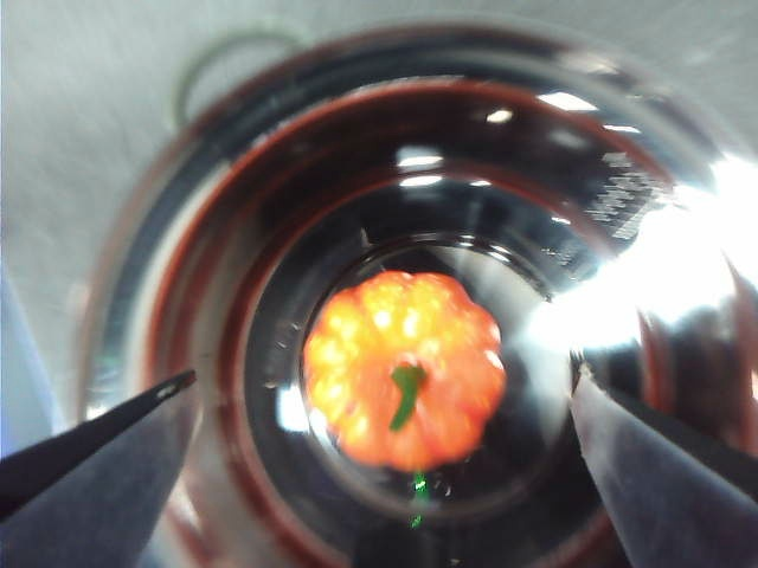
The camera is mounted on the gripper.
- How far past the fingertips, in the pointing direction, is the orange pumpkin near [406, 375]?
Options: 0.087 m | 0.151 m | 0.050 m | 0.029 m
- 0.050 m
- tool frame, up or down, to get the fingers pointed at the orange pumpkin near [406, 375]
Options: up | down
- down
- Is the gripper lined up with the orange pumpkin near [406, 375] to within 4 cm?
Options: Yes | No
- Yes
